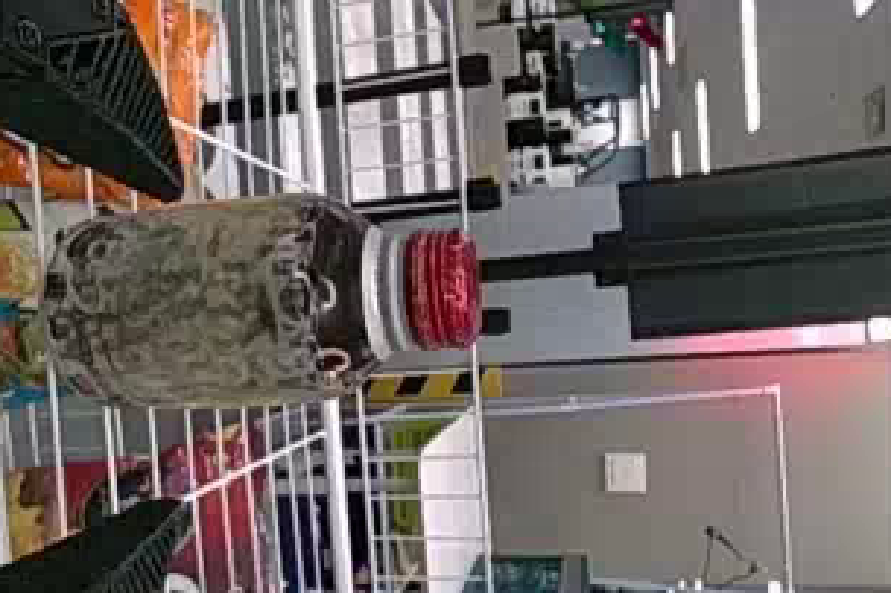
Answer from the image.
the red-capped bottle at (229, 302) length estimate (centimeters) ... 12.8
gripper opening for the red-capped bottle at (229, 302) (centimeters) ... 6.0
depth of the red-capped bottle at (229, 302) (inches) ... 6.9
